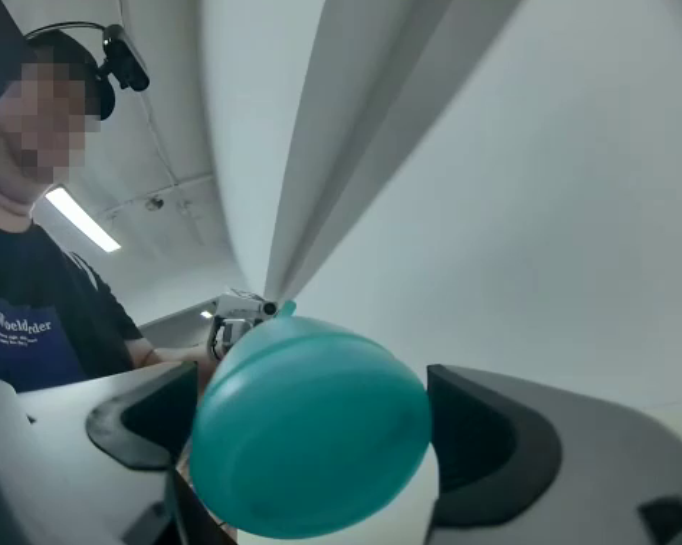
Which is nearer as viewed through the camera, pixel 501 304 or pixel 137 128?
pixel 501 304

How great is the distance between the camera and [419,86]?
29.8 cm

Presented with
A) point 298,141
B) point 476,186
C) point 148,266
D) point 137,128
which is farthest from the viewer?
point 148,266

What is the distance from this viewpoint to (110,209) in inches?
60.15

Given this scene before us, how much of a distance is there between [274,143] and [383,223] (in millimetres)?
336

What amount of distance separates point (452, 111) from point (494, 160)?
100 mm

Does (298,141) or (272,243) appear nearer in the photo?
(298,141)

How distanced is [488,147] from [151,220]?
326.6 centimetres

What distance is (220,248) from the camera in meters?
3.18

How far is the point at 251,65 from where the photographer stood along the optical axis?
1.337ft

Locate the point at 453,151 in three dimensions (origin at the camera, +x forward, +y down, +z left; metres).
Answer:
(0.313, -0.191, -0.188)

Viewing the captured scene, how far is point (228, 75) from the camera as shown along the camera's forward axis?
0.57 m

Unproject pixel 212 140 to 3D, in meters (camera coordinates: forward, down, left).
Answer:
(1.330, -1.036, 0.969)

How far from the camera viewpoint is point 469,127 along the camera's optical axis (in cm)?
27.3

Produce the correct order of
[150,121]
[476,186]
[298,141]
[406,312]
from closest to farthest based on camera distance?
[476,186] → [298,141] → [406,312] → [150,121]

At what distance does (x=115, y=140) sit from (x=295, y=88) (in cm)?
223.0

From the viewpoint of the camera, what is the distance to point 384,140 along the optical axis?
1.348ft

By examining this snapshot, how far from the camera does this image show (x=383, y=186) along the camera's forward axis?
0.47 metres

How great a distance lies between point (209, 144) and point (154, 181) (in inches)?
37.86

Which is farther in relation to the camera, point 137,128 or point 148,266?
point 148,266

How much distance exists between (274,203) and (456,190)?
1.596 ft

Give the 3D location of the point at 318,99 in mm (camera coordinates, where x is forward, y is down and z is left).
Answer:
(310, -294, 29)

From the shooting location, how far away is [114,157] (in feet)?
4.02
